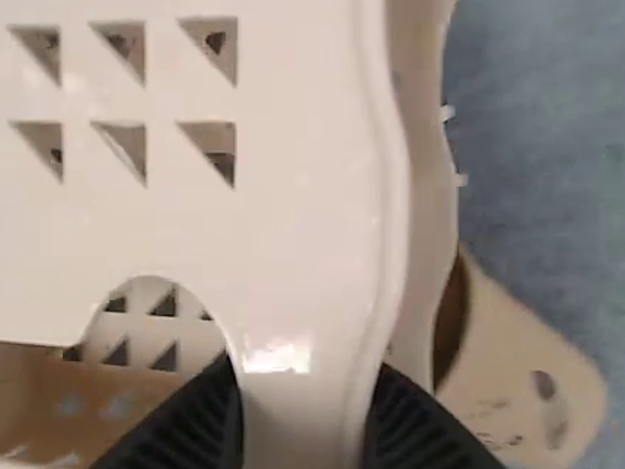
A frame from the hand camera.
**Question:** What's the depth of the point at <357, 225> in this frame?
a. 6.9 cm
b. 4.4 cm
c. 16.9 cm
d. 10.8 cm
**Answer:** d

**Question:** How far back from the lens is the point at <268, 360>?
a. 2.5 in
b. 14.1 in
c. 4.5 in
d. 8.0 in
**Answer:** c

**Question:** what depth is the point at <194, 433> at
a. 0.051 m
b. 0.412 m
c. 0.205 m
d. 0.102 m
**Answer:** d

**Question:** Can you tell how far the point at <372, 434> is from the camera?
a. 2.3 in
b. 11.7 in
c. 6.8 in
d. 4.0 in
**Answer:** d

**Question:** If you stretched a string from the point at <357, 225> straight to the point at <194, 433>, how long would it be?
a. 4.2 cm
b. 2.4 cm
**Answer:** a

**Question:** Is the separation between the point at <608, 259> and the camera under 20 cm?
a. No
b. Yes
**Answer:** a

